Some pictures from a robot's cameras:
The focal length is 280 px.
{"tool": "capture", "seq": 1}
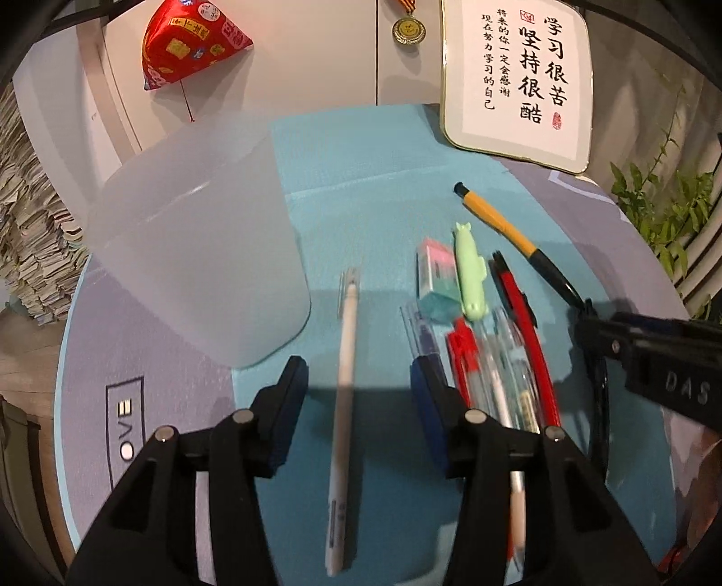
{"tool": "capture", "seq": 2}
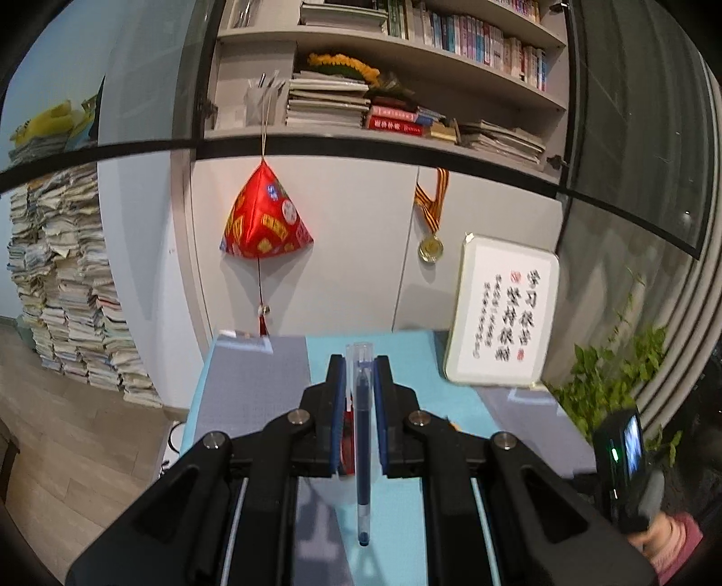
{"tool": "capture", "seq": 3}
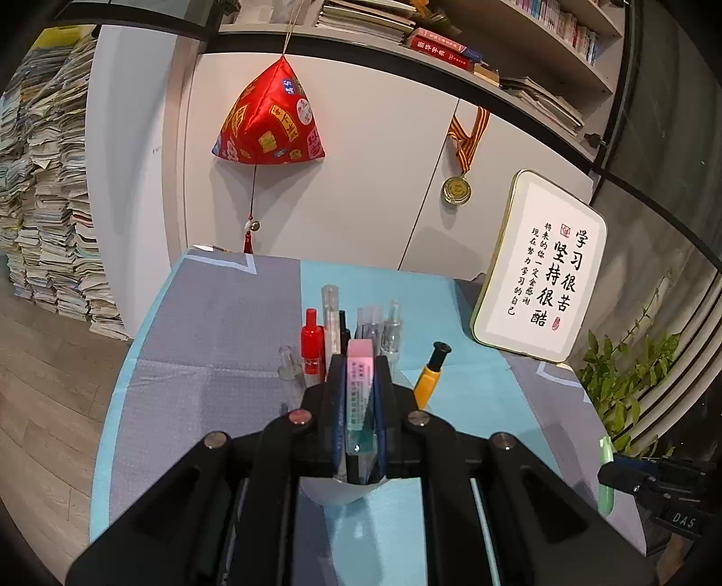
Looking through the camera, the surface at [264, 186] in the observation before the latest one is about 47.9 cm away.
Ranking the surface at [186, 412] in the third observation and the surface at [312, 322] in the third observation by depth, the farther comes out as the surface at [186, 412] in the third observation.
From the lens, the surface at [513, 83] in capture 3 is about 52.5 cm away.
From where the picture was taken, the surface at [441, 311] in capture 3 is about 37.4 cm away.
